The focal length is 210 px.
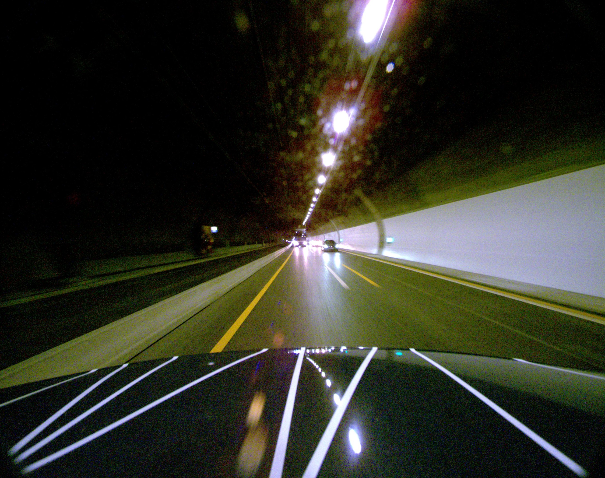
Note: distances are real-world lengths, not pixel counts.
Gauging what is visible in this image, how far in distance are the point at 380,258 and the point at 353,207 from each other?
27.4 feet

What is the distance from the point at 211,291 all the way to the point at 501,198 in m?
9.55

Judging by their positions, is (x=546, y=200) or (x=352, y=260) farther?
(x=352, y=260)

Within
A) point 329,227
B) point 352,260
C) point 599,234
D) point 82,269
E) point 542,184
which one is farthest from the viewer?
point 329,227

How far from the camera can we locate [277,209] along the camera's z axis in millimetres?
41716

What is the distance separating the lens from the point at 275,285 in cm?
793

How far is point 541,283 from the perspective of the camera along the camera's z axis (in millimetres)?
6248

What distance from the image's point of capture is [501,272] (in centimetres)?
726

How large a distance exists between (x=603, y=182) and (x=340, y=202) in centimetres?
2002

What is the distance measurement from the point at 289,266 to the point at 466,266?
8.83 m

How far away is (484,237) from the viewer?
813 cm

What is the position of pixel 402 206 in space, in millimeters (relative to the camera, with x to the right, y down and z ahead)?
(6295, -2235, 13492)

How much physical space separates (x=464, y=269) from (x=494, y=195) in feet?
10.4

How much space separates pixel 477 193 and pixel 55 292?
51.3 feet

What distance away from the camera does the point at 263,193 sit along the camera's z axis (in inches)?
1053

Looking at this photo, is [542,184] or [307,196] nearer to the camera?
[542,184]

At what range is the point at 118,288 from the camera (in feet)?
27.3

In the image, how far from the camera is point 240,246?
33.4 metres

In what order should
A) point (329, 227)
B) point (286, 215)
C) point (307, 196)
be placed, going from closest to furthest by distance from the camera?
point (307, 196) → point (329, 227) → point (286, 215)

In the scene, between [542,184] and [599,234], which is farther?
[542,184]

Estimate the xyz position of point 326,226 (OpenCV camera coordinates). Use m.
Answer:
(5.20, -3.28, 47.96)

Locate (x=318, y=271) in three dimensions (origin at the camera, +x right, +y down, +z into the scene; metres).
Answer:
(0.74, 1.54, 11.01)

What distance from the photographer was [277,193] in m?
28.9
